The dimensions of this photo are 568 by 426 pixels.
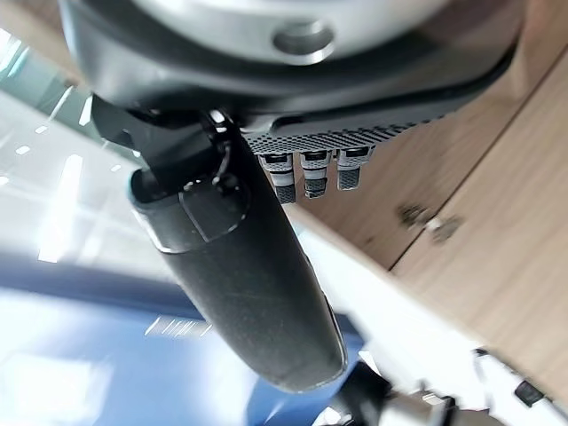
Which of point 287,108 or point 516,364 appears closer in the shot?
point 287,108

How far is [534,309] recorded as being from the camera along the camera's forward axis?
36.9cm

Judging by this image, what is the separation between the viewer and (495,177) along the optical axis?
0.426 m

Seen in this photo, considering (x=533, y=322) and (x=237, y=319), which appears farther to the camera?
(x=533, y=322)

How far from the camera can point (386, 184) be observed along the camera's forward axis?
52.6 centimetres

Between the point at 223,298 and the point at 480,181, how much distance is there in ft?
1.658

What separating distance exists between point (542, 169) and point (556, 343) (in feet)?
0.804

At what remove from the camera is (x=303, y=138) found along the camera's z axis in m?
0.072

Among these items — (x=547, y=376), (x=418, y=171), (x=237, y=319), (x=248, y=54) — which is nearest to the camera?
(x=248, y=54)

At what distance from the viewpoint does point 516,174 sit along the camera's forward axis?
41.4cm

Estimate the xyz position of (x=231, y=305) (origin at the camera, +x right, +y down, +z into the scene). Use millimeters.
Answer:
(-13, 21, 68)

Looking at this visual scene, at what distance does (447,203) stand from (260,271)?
0.480 meters

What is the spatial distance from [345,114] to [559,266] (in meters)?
0.488

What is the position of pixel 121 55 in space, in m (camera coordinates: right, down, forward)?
(-0.025, -0.026, 0.042)

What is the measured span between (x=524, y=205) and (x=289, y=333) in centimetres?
48.9

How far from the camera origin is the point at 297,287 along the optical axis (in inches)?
2.79

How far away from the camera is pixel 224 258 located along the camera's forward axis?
0.061m

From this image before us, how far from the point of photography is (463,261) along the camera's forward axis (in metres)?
0.422

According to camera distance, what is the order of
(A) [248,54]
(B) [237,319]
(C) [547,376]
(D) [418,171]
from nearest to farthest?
(A) [248,54] < (B) [237,319] < (C) [547,376] < (D) [418,171]

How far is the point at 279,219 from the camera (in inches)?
2.54

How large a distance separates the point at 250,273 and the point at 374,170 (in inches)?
21.09

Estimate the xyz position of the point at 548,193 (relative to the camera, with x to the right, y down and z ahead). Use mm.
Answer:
(389, -42, 389)

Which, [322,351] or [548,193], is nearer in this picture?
[322,351]
